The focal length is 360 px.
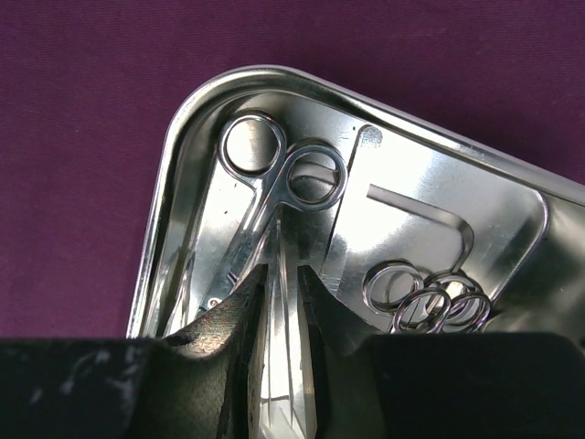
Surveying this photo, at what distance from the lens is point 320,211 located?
0.498 ft

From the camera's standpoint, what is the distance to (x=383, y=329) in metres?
0.18

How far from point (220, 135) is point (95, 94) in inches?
1.93

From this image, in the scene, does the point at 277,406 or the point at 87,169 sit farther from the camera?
the point at 277,406

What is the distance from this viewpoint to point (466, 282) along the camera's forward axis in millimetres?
165

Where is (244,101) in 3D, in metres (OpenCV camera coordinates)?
(-0.018, -0.045, 0.131)

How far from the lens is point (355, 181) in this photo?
0.15 metres

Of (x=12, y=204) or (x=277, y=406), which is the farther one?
(x=277, y=406)

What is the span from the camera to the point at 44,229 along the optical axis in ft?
0.52

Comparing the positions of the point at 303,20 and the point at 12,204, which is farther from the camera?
the point at 12,204

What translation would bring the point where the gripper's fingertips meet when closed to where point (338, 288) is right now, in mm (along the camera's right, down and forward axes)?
(26, 11, 20)

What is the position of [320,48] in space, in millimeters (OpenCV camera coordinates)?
(10, -61, 126)

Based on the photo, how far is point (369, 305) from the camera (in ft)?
0.57

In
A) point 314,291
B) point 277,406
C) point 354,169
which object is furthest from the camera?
point 277,406

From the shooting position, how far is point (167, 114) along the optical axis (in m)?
0.14

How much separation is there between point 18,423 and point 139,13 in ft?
0.43

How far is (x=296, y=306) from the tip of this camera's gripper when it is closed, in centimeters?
3.0

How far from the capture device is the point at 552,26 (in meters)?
0.12

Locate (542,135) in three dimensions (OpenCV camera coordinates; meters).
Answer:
(0.097, -0.034, 0.138)

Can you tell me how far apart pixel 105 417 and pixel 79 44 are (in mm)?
139

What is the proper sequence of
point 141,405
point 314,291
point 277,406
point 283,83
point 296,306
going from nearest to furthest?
point 141,405, point 283,83, point 314,291, point 296,306, point 277,406

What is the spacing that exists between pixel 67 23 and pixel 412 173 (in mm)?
138

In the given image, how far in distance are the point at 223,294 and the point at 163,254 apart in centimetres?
5.8

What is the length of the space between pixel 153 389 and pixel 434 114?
0.441 ft

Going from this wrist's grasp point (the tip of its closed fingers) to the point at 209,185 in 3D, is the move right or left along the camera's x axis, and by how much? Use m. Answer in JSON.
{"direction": "left", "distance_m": 0.030}

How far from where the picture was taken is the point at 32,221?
15.6 cm

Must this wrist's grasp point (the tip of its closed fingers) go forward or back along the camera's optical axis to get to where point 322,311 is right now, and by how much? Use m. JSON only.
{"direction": "back", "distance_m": 0.054}
